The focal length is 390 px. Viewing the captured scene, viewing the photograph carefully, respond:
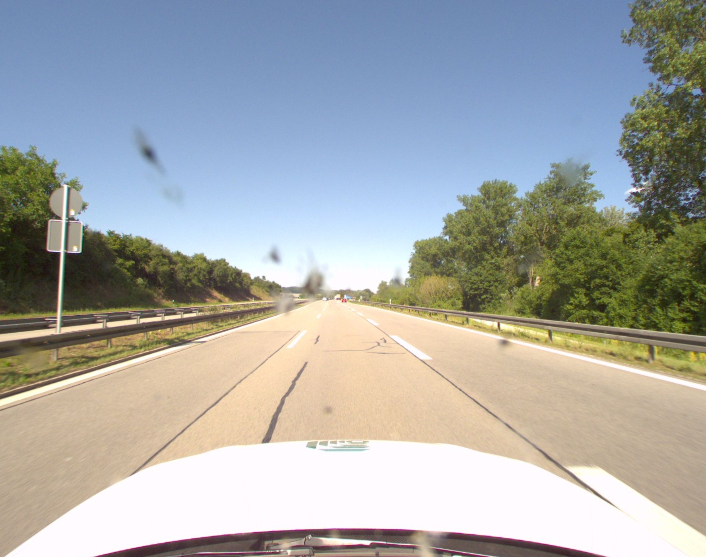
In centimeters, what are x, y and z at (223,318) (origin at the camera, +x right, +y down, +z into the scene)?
(-733, 228, 2116)

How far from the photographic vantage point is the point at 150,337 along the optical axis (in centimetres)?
1253

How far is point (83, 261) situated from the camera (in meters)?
38.4

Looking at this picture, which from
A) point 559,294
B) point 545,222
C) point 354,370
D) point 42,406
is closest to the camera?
point 42,406

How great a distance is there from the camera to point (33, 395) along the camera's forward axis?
5.98 metres

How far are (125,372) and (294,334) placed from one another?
27.4 ft

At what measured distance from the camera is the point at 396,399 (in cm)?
570

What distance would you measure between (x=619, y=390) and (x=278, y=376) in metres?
5.78

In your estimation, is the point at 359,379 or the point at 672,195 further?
the point at 672,195

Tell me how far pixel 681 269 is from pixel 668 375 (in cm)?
2609

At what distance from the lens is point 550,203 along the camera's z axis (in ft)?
268

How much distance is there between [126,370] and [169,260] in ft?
202

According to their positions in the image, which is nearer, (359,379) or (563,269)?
(359,379)

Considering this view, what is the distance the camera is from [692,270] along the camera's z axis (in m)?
26.3

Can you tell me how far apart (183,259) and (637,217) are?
69.4 meters

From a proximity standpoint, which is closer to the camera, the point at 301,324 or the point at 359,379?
the point at 359,379

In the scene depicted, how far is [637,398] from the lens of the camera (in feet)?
19.0

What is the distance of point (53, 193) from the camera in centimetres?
906

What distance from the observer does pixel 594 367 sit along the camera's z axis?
8.30m

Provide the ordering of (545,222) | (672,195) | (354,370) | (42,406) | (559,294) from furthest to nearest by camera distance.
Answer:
(545,222), (559,294), (672,195), (354,370), (42,406)

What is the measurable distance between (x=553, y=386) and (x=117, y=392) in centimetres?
724

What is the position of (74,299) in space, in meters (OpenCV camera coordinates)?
(-27.05, 1.99, 35.81)

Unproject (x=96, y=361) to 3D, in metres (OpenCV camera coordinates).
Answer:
(-5.87, 1.89, 8.40)
